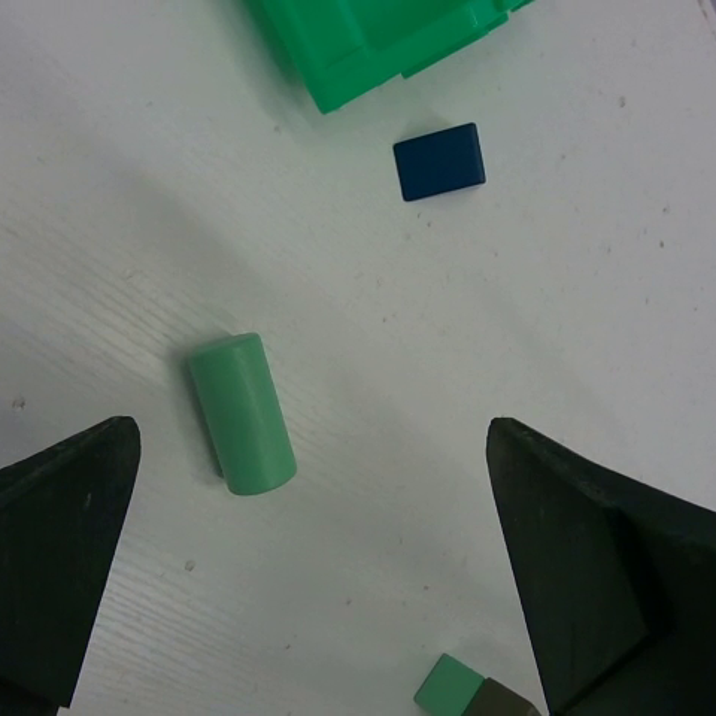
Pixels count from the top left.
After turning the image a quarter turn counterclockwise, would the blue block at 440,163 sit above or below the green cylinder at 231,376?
above
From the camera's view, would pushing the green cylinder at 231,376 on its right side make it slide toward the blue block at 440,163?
no
